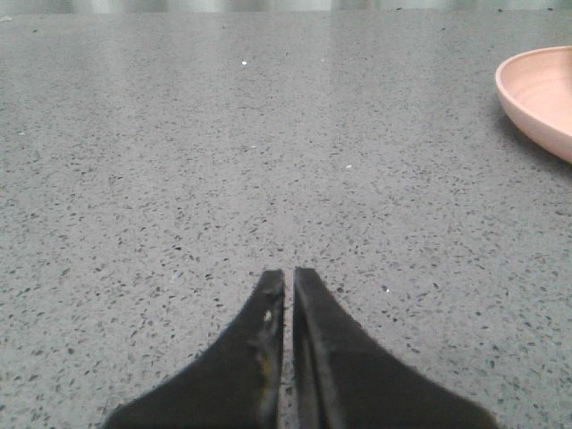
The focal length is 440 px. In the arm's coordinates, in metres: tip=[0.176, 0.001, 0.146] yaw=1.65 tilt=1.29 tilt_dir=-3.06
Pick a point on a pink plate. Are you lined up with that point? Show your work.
Pink plate: pixel (534, 78)
Going straight down, the gripper lands at: (280, 400)
Error right in the image ≈ 0.185 m
Error up in the image ≈ 0.240 m
Image right, in the arm's axes = (cos(yaw), sin(yaw)) = (cos(1.65), sin(1.65)) = (-0.079, 0.997)
Image up, in the arm's axes = (-sin(yaw), cos(yaw)) = (-0.997, -0.079)
Move = error right × image right + error up × image up = 0.185 × (-0.079, 0.997) + 0.240 × (-0.997, -0.079) = (-0.254, 0.165) m
Goal = tip + move = (0.176, 0.001) + (-0.254, 0.165) = (-0.078, 0.166) m
Length of the move = √((-0.254)² + 0.165²) = 0.303 m
Lined up (within 0.02 m)? 0.303 ≥ 0.02, so no
